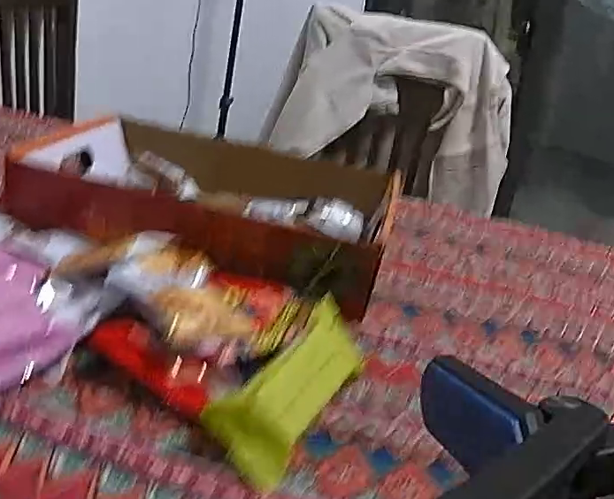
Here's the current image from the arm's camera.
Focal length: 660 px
depth to the surface at <512, 280> = 25 inches
the surface at <362, 303> z distance from camera = 19 inches
the surface at <355, 264> vs the surface at <291, 362> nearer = the surface at <291, 362>
the surface at <495, 39> or the surface at <47, 102> farther away = the surface at <495, 39>
distance camera to the surface at <610, 218> = 89 inches
range the surface at <355, 264> to the surface at <291, 362> = 5 inches
